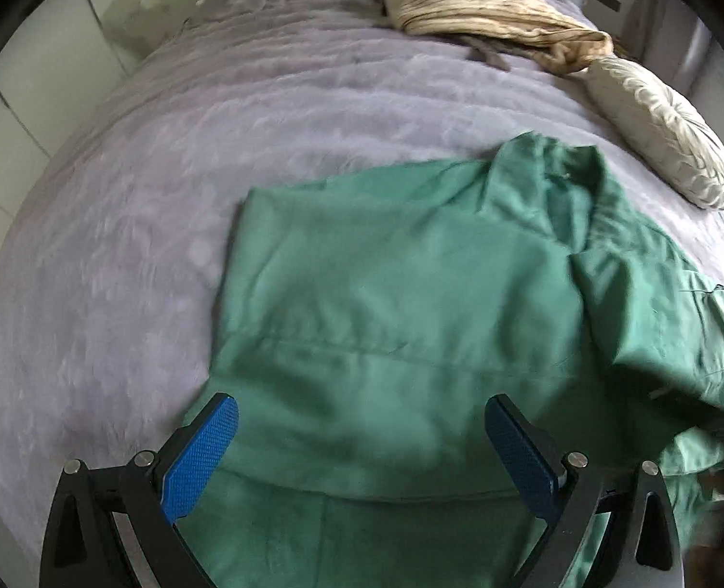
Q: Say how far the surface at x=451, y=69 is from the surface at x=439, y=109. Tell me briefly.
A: About 125 mm, straight-line.
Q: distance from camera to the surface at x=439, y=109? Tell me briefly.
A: I'd estimate 273 mm.
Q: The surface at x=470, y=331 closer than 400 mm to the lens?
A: Yes.
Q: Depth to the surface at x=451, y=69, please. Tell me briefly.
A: It's about 313 mm away.
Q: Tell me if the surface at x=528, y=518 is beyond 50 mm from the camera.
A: Yes.
